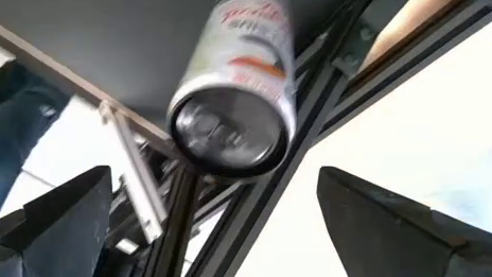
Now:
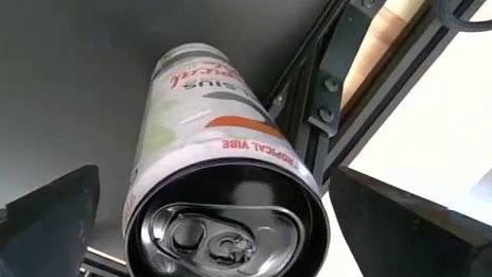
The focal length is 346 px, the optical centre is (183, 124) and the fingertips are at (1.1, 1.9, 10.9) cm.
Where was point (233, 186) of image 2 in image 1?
[238, 103]
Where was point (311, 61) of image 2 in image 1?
[357, 8]
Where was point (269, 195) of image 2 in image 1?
[259, 114]
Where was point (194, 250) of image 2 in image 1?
[207, 136]
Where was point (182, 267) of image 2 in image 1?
[199, 144]
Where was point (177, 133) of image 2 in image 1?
[211, 62]
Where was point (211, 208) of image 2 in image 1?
[222, 112]
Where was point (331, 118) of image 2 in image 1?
[353, 64]
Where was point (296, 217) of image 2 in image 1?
[272, 131]
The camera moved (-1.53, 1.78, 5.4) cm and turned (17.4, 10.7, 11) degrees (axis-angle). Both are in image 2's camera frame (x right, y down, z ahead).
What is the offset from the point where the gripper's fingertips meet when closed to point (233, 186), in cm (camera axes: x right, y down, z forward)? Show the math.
Match in image 1: (238, 103)
Lens distortion: small
With the camera's turn undone = (238, 103) rotated by (-17.4, -10.7, -11) degrees = (179, 205)
Shift in x = 179 - 233 = -54 px
Pixels from centre = 179 - 183 = -4 px
Depth = (focal length * move right - pixels from centre * move ahead) / shift = (346 * (-1.53) - (-4) * 5.4) / (-54) = (-529.38 - (-21.6)) / (-54) = -507.78 / (-54) = 9.4 cm
Right of the camera = (x - centre x) * depth / focal length = (233 - 183) * 9.4 / 346 = 1.4 cm
Down from the camera = (y - centre y) * depth / focal length = (186 - 124) * 9.4 / 346 = 1.7 cm
From the fingertips = (right, down, depth) - fingertips = (1.4, 1.7, 9.4) - (1.1, 1.9, 10.9) = (0.3, -0.2, -1.5) cm
Would closing now pinch that exact spot? yes
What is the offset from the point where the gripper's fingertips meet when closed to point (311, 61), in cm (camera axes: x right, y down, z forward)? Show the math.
Match in image 1: (357, 8)
Lens distortion: small
With the camera's turn undone = (357, 8) rotated by (-17.4, -10.7, -11) degrees = (262, 99)
Shift in x = 262 - 311 = -49 px
Pixels from centre = 262 - 183 = 79 px
Depth = (focal length * move right - pixels from centre * move ahead) / shift = (346 * (-1.53) - 79 * 5.4) / (-49) = (-529.38 - 426.6) / (-49) = -955.98 / (-49) = 19.5 cm
Right of the camera = (x - centre x) * depth / focal length = (311 - 183) * 19.5 / 346 = 7.2 cm
Down from the camera = (y - centre y) * depth / focal length = (61 - 124) * 19.5 / 346 = -3.6 cm
From the fingertips = (right, down, depth) - fingertips = (7.2, -3.6, 19.5) - (1.1, 1.9, 10.9) = (6.1, -5.5, 8.6) cm
Would closing now pinch that exact spot? no
